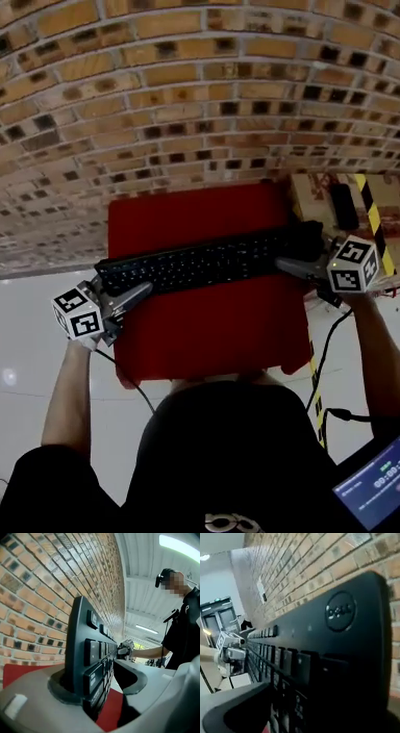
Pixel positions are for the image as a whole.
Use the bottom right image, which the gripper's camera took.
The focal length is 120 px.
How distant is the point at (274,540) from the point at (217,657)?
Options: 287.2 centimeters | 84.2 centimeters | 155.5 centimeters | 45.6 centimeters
84.2 centimeters
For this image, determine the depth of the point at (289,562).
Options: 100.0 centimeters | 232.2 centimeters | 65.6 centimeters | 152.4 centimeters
65.6 centimeters
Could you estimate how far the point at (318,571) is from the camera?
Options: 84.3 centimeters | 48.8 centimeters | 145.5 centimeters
48.8 centimeters
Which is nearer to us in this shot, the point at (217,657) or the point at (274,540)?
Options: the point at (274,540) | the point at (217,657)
the point at (217,657)
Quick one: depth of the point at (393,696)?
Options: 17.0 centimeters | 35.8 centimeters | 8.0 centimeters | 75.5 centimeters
35.8 centimeters
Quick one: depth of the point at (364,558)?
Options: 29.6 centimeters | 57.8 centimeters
29.6 centimeters
